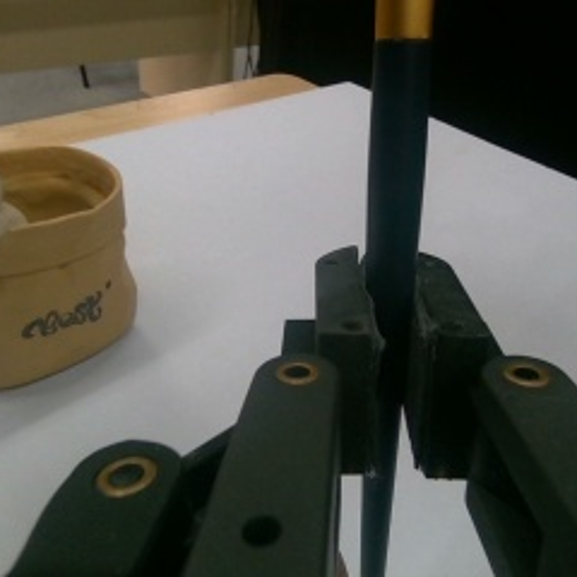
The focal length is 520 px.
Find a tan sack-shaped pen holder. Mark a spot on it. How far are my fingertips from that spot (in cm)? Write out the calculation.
Where the fingertips would meet: at (373, 297), depth ≈ 11.2 cm
Tan sack-shaped pen holder: at (34, 294), depth ≈ 19.8 cm
Forward = object depth − fingertip depth = 19.8 − 11.2 = 8.6 cm
Right of the fingertips ≈ -12.1 cm
Down from the fingertips ≈ 0.0 cm
Straight-line distance = √(forward² + right² + down²) = √(8.6² + (-12.1)² + 0.0²) = 14.8 cm
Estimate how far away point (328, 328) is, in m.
0.08
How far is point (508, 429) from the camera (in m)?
0.07
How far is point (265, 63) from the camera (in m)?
1.49
